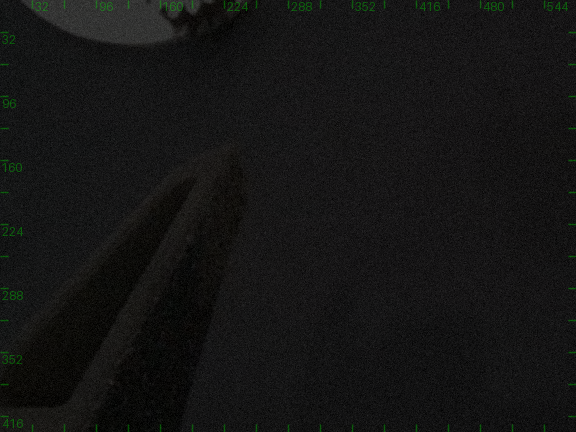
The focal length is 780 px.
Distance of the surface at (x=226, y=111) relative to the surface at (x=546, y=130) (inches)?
Roughly 5.6 inches.

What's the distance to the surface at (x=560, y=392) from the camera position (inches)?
Its depth is about 12.5 inches.

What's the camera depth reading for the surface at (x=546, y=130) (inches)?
13.0 inches, roughly.

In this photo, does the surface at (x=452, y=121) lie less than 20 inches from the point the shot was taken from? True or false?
true

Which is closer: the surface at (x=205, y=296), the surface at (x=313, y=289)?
The surface at (x=205, y=296) is nearer.

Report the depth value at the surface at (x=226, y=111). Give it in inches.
Estimated at 14.2 inches.

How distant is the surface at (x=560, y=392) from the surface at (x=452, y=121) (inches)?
Around 5.0 inches.

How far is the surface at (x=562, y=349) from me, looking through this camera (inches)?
I'd estimate 12.6 inches.

